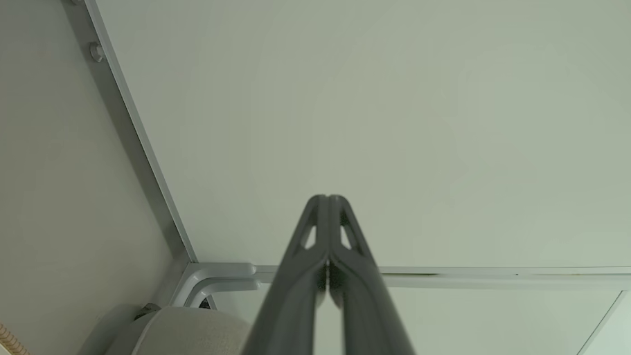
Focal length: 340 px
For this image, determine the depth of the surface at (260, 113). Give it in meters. I'd estimate 0.670 meters.
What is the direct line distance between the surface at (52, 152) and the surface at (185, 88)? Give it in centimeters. Around 24.9 centimeters, point to point.
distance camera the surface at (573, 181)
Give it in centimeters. The surface at (573, 181) sits about 64.5 centimeters away.
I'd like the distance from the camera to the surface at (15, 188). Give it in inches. Roughly 19.0 inches.
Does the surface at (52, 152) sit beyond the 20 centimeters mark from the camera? yes
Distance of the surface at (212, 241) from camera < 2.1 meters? yes
